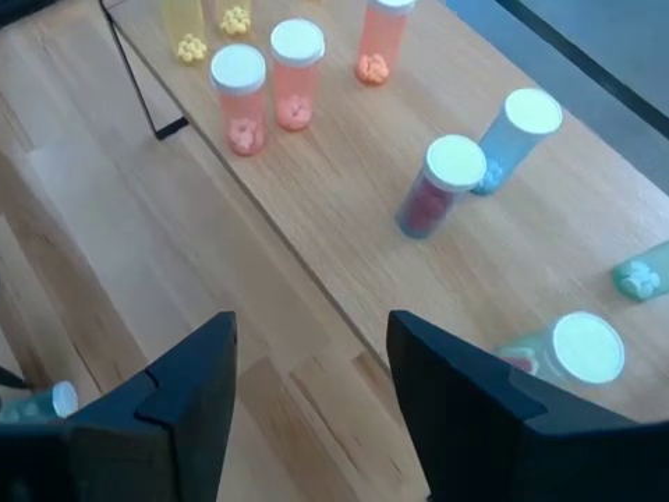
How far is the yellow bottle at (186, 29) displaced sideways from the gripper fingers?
left: 0.067 m

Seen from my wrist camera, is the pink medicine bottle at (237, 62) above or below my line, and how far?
up: 0.065 m

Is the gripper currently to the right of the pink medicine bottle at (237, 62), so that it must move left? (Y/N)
Y

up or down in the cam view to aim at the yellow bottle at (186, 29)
up

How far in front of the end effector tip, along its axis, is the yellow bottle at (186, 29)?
0.210 m

